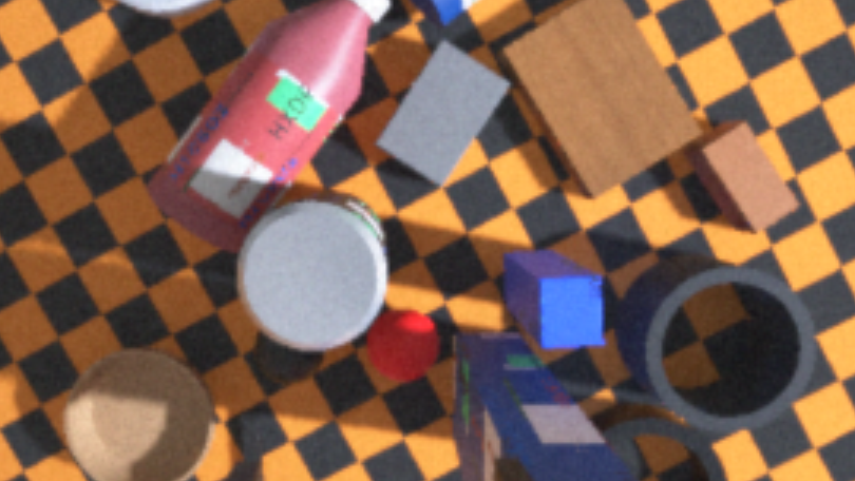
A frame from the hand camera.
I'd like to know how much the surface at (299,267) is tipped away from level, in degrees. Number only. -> 0
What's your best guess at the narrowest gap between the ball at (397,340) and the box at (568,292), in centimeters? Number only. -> 4.6
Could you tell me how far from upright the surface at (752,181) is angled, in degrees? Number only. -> 90
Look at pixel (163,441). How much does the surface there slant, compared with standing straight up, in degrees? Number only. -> 90
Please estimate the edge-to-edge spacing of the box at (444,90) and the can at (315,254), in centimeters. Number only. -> 3.2
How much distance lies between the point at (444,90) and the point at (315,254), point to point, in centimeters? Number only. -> 14.5
